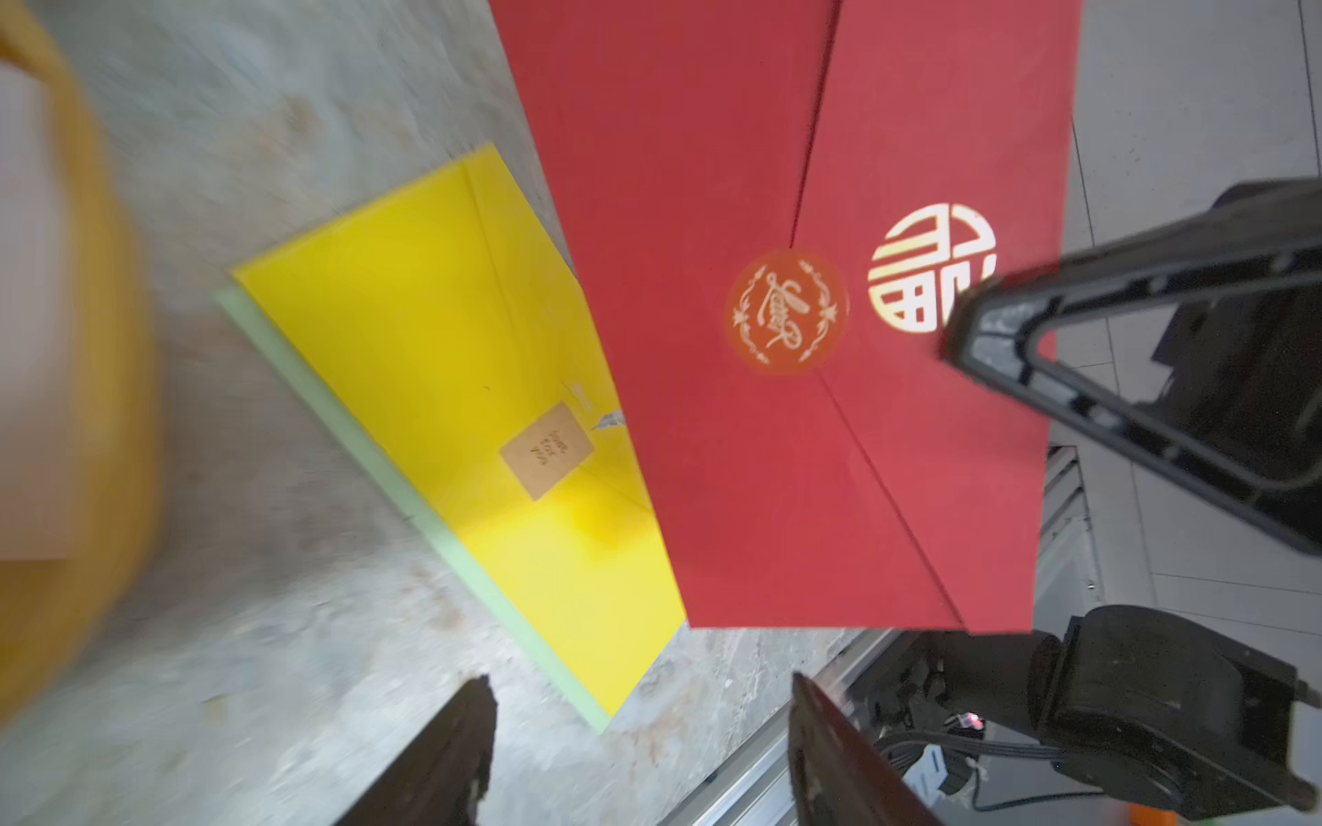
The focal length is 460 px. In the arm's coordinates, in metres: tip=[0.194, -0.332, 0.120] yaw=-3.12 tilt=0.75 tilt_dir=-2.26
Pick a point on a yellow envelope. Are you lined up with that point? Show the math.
Yellow envelope: pixel (424, 302)
Where the gripper would land if lowered straight down: (503, 580)
Error right in the image ≈ -0.033 m
Error up in the image ≈ 0.104 m
Image right, in the arm's axes = (cos(yaw), sin(yaw)) = (cos(-3.12), sin(-3.12)) = (-1.000, -0.022)
Image up, in the arm's axes = (-sin(yaw), cos(yaw)) = (0.022, -1.000)
Move = error right * image right + error up * image up = -0.033 * (-1.000, -0.022) + 0.104 * (0.022, -1.000) = (0.035, -0.103) m
Goal = tip + move = (0.194, -0.332) + (0.035, -0.103) = (0.229, -0.435) m
Length of the move = sqrt(0.035^2 + (-0.103)^2) = 0.109 m
Lined up (within 0.02 m)? 0.109 >= 0.02, so no
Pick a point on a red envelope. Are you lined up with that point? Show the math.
Red envelope: pixel (856, 133)
Where the gripper would land if lowered straight down: (503, 580)
Error right in the image ≈ 0.034 m
Error up in the image ≈ 0.108 m
Image right, in the arm's axes = (cos(yaw), sin(yaw)) = (cos(-3.12), sin(-3.12)) = (-1.000, -0.022)
Image up, in the arm's axes = (-sin(yaw), cos(yaw)) = (0.022, -1.000)
Move = error right * image right + error up * image up = 0.034 * (-1.000, -0.022) + 0.108 * (0.022, -1.000) = (-0.032, -0.109) m
Goal = tip + move = (0.194, -0.332) + (-0.032, -0.109) = (0.162, -0.441) m
Length of the move = sqrt((-0.032)^2 + (-0.109)^2) = 0.114 m
Lined up (within 0.02 m)? 0.114 >= 0.02, so no
